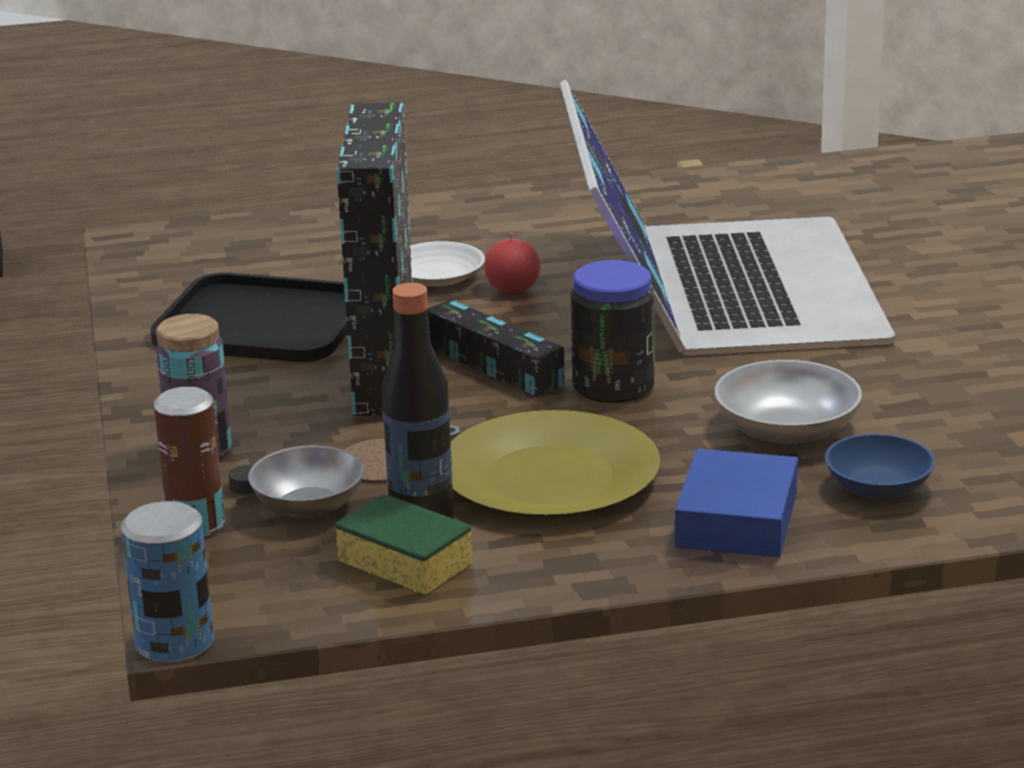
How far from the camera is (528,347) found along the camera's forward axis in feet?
7.611

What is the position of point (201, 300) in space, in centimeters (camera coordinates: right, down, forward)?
(-35.0, -9.4, 255.3)

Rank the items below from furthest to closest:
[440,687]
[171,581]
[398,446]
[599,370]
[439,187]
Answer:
[439,187] → [440,687] → [599,370] → [398,446] → [171,581]

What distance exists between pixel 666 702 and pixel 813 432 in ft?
4.018

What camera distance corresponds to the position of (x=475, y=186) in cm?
520.6

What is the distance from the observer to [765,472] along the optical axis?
2.077 meters

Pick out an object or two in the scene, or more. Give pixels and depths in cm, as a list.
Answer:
- bowl (444, 263): 262.4 cm
- box (373, 242): 220.5 cm

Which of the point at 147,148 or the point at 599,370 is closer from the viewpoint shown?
the point at 599,370

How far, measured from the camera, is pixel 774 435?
2.171 meters

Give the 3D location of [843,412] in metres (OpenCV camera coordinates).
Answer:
(0.327, 0.028, 2.234)

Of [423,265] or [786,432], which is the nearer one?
[786,432]

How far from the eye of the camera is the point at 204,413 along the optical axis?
202.5cm

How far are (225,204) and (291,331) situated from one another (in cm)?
273.2

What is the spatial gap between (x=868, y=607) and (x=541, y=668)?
533 mm

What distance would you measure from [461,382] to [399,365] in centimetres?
34.5

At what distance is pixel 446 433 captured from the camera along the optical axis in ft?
6.710

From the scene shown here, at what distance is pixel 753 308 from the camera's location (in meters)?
2.466

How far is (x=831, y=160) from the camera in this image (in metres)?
2.901
